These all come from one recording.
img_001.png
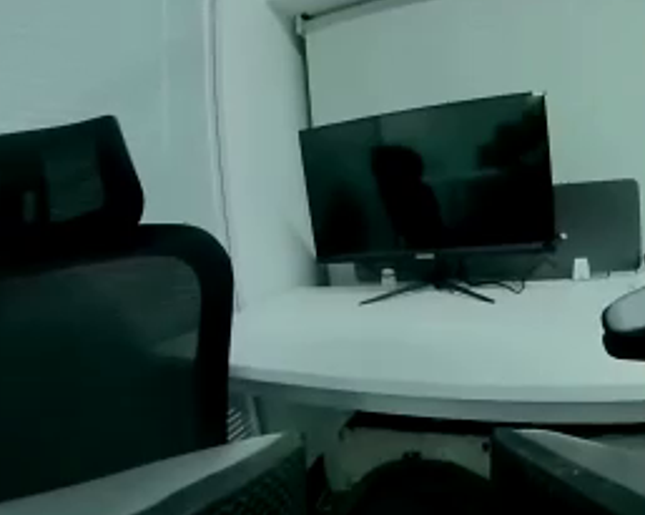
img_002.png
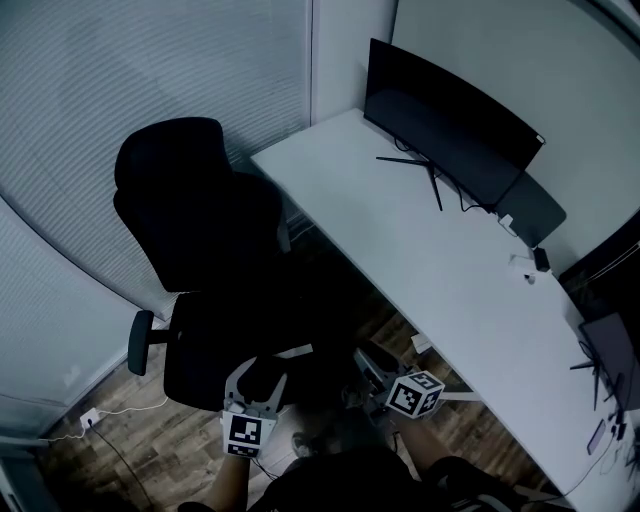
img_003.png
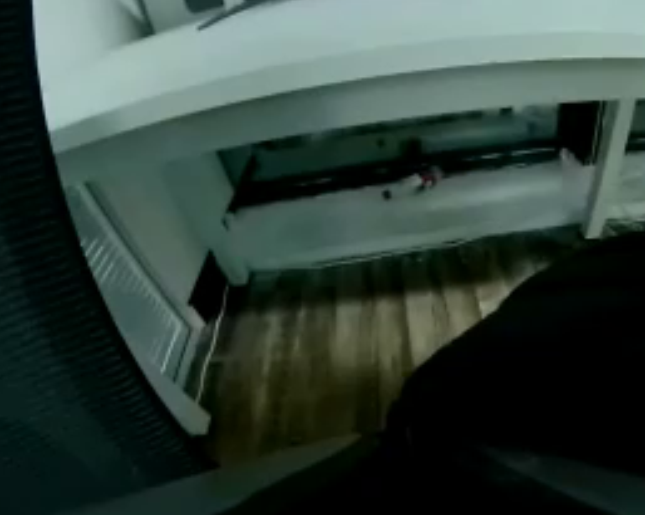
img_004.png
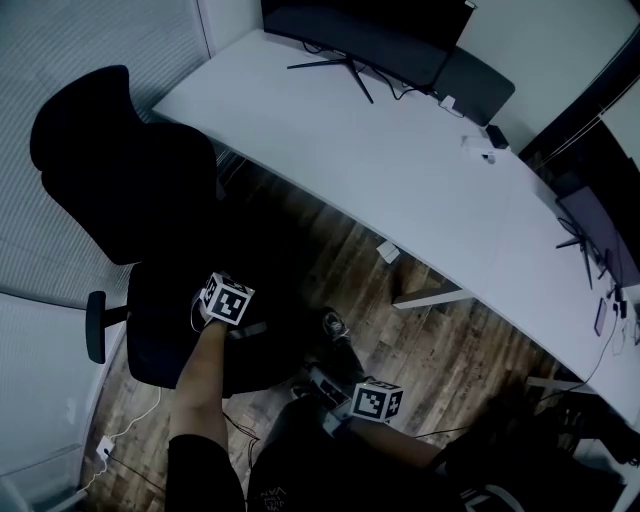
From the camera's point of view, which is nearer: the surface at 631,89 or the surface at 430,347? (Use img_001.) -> surface at 430,347
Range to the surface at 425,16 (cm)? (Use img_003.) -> 33.4
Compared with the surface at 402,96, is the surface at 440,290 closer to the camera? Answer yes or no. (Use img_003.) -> No.
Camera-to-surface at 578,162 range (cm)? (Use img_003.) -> 124.0
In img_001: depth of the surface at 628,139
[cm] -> 93.1
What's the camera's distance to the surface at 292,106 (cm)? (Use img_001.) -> 143.8
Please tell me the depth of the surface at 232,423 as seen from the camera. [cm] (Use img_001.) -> 113.3
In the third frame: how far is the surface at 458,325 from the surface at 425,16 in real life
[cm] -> 83.6
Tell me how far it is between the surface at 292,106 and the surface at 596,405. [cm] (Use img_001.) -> 139.2
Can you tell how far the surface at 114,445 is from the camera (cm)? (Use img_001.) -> 42.0
